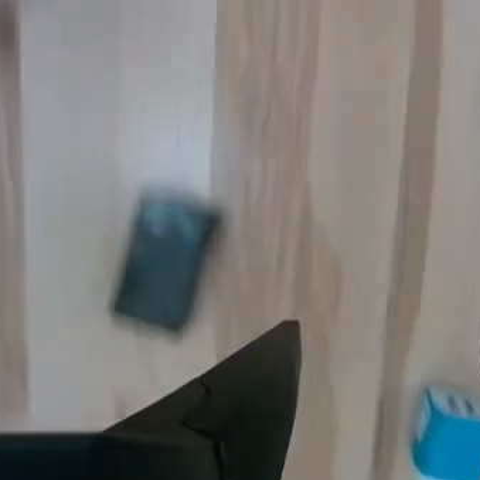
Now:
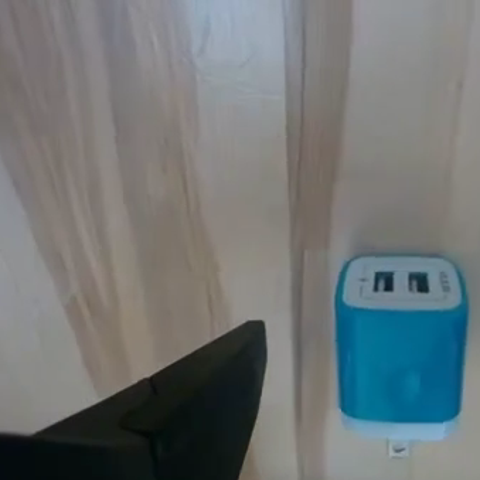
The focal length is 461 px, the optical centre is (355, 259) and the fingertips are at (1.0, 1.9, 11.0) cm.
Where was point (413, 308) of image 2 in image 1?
[470, 419]
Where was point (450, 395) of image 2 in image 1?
[479, 469]
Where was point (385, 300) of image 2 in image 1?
[454, 413]
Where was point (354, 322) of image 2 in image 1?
[435, 420]
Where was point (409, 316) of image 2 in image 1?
[467, 423]
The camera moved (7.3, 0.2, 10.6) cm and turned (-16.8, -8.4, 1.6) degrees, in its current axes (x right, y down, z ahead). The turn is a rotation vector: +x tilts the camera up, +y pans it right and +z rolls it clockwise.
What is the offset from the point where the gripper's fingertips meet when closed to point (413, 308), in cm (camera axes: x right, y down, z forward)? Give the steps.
Same point in image 1: (470, 419)
Lens distortion: small
Without the rotation = (470, 419) rotated by (16.8, 8.4, -1.6) degrees = (539, 278)
Shift in x = 539 - 413 = 126 px
Pixels from centre = 539 - 355 = 184 px
Depth = (focal length * move right - pixels from centre * move ahead) / shift = (461 * 7.3 - 184 * 10.6) / 126 = (3365.3 - 1950.4) / 126 = 1414.9 / 126 = 11.2 cm
Right of the camera = (x - centre x) * depth / focal length = (413 - 355) * 11.2 / 461 = 1.4 cm
Down from the camera = (y - centre y) * depth / focal length = (308 - 259) * 11.2 / 461 = 1.2 cm
Offset = (right, down, depth) - fingertips = (1.4, 1.2, 11.2) - (1.0, 1.9, 11.0) = (0.4, -0.7, 0.2) cm
Between the fingers? maybe
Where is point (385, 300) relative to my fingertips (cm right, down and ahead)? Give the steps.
Same point in image 1: (454, 413)
Lens distortion: small
Without the rotation = (454, 413) rotated by (16.8, 8.4, -1.6) degrees = (523, 272)
Shift in x = 523 - 385 = 138 px
Pixels from centre = 523 - 355 = 168 px
Depth = (focal length * move right - pixels from centre * move ahead) / shift = (461 * 7.3 - 168 * 10.6) / 138 = (3365.3 - 1780.8) / 138 = 1584.5 / 138 = 11.5 cm
Right of the camera = (x - centre x) * depth / focal length = (385 - 355) * 11.5 / 461 = 0.7 cm
Down from the camera = (y - centre y) * depth / focal length = (300 - 259) * 11.5 / 461 = 1.0 cm
Offset = (right, down, depth) - fingertips = (0.7, 1.0, 11.5) - (1.0, 1.9, 11.0) = (-0.3, -0.9, 0.5) cm
Between the fingers? maybe
